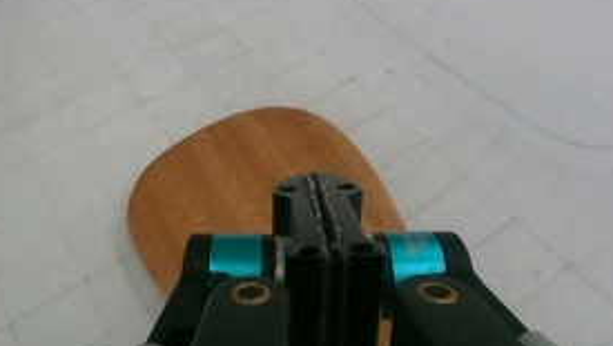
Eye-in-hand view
Question: The spot at (67, 228) to the spot at (366, 184), how far, in cm? Just the number.
Answer: 9.8

Question: The spot at (302, 257) to the spot at (18, 119), how far, in cm? Just the number.
Answer: 16.2

Question: The spot at (547, 251) to the spot at (150, 208), how far, in cm? Just the number.
Answer: 12.0

